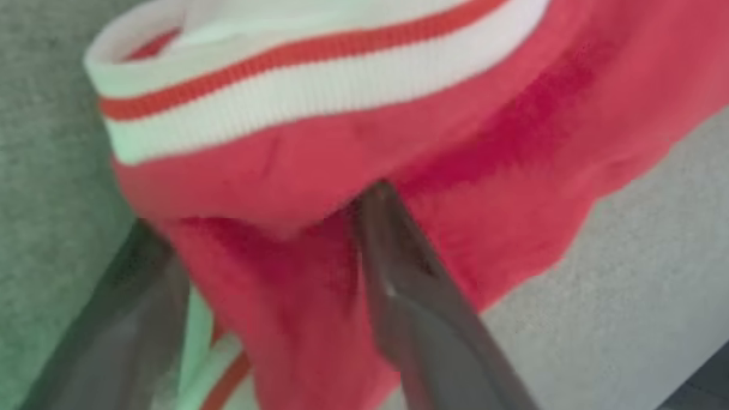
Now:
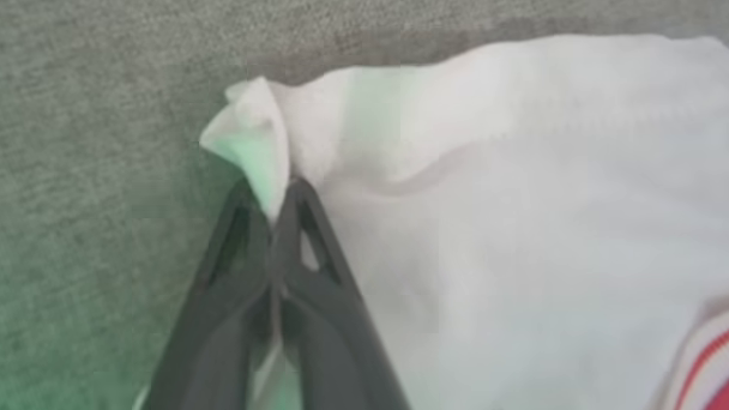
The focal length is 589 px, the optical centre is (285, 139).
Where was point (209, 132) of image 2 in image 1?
moved
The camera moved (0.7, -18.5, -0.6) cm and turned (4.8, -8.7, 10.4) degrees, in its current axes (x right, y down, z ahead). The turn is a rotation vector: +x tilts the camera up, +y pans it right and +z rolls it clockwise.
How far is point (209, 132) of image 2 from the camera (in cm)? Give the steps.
In image 1: it moved, so can't triangulate
Estimated depth ≈ 8.4 cm
